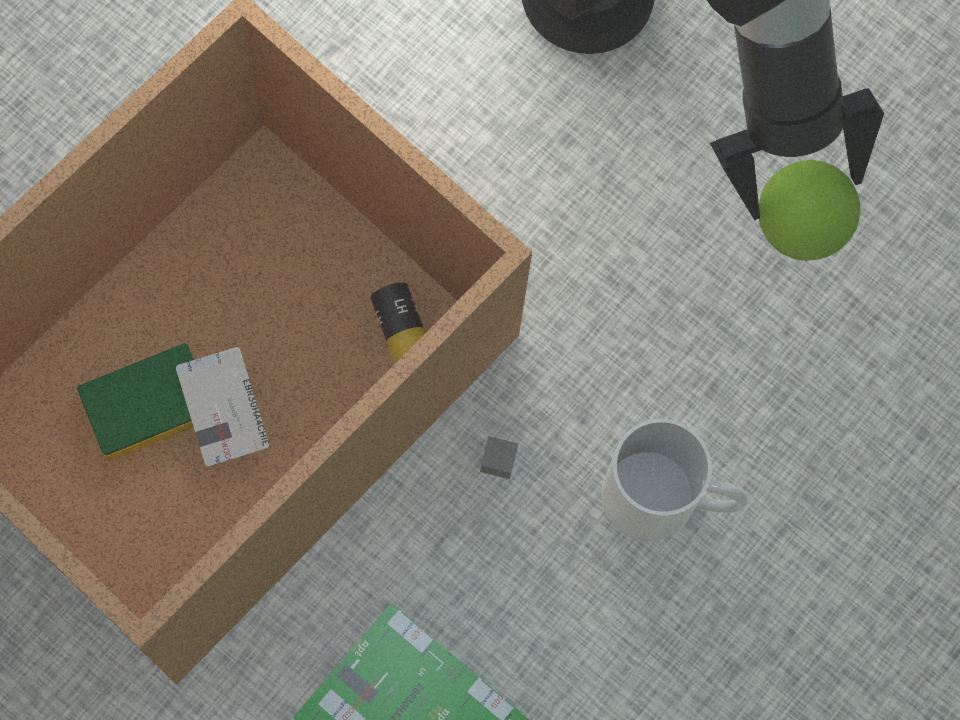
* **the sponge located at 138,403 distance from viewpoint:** 1.66 meters
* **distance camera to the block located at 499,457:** 1.66 meters
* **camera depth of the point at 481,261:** 1.57 meters
